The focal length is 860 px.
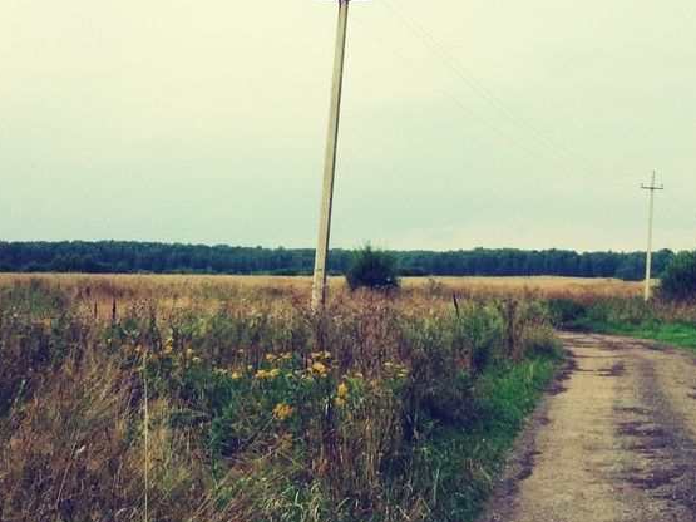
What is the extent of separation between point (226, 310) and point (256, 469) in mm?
10304

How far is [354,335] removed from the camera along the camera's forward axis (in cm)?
1153

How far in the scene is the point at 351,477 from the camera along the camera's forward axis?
6873 millimetres

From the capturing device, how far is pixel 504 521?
23.8ft

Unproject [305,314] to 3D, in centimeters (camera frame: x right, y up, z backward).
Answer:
(-63, -85, -1489)

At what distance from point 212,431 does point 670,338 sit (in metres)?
21.9

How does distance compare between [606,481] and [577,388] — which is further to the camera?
[577,388]

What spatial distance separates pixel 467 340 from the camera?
14591 mm

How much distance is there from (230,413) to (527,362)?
30.5 ft

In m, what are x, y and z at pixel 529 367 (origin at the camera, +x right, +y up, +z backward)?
(3.36, -1.92, -15.83)

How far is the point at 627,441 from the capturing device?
1029cm

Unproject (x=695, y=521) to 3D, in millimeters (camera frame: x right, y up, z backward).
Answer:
(2846, -2113, -7058)

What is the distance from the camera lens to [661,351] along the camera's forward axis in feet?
71.4

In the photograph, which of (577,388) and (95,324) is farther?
(577,388)

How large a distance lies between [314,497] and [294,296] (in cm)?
2054

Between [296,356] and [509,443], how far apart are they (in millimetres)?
2664

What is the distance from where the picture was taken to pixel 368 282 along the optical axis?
35545mm

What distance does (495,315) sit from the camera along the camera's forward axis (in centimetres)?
1939

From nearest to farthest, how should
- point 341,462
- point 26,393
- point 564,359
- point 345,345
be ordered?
1. point 341,462
2. point 26,393
3. point 345,345
4. point 564,359

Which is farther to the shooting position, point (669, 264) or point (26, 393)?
point (669, 264)

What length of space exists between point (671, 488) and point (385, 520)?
326 centimetres

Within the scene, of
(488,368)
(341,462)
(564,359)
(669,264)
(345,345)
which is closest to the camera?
(341,462)

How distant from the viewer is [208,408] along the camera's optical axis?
876cm
